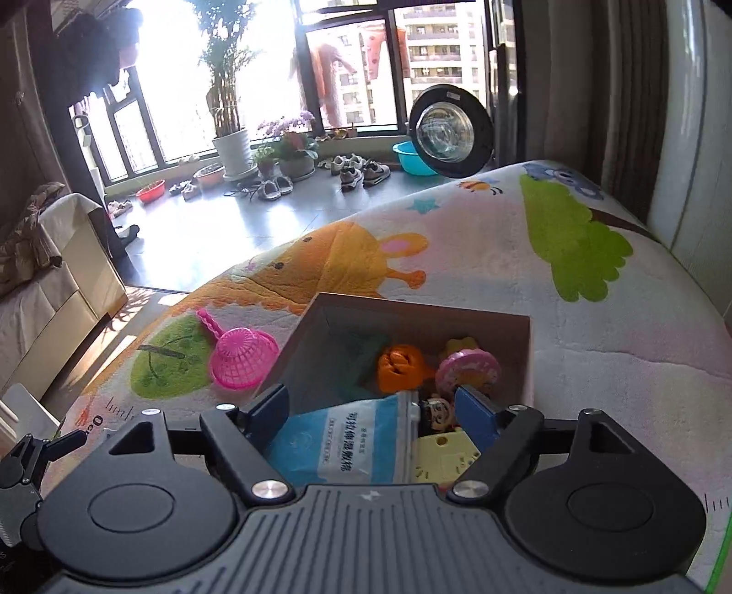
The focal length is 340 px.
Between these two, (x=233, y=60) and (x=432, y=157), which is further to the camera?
(x=233, y=60)

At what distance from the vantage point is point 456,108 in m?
1.363

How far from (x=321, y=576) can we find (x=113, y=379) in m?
0.467

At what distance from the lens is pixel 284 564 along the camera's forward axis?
40mm

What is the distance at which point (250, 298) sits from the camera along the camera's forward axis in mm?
428

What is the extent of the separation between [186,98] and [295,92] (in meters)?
1.198

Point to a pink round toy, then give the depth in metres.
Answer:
[467,370], 0.254 metres

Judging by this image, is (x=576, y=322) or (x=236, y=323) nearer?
(x=576, y=322)

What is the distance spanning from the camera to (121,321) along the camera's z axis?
1314 mm

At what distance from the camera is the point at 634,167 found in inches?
17.80

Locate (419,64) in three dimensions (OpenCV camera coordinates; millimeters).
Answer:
(328, -1692, 1889)

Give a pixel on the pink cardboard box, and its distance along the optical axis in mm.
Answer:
[412, 315], 294 mm

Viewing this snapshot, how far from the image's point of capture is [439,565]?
0.040 meters

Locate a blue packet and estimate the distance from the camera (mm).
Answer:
[339,439], 221 mm

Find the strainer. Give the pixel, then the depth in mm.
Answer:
(243, 357), 323 mm

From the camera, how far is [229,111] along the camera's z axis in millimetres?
2151

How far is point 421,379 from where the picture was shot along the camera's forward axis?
27.1 centimetres

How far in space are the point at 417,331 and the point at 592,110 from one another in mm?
584

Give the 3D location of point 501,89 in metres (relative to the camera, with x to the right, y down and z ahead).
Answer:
(0.376, -0.638, 0.784)

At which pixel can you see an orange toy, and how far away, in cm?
(403, 366), 27.4 cm

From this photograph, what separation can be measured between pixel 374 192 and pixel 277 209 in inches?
23.95

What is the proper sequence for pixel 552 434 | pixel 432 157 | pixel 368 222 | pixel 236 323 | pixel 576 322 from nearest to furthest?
1. pixel 552 434
2. pixel 576 322
3. pixel 236 323
4. pixel 368 222
5. pixel 432 157

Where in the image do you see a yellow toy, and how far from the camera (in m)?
(444, 457), 0.218 m
